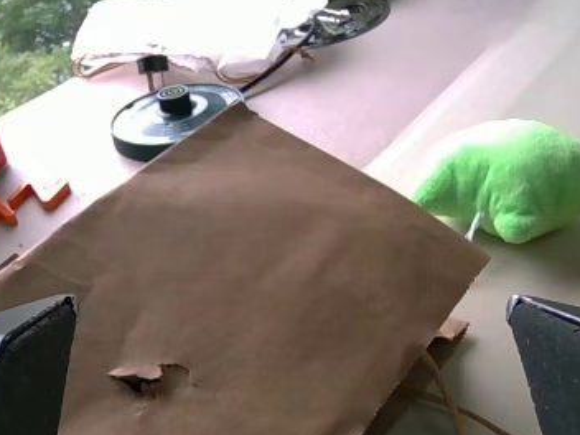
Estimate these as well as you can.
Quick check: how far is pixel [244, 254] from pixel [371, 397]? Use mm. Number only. 74
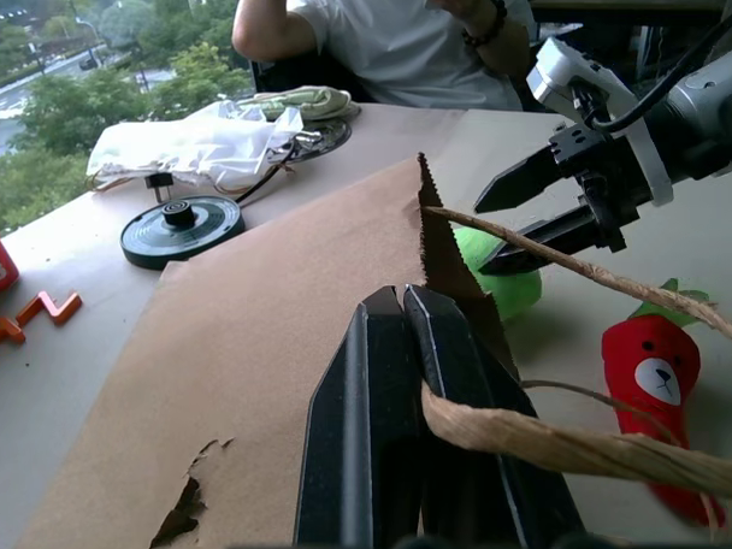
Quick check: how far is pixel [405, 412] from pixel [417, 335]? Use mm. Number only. 16
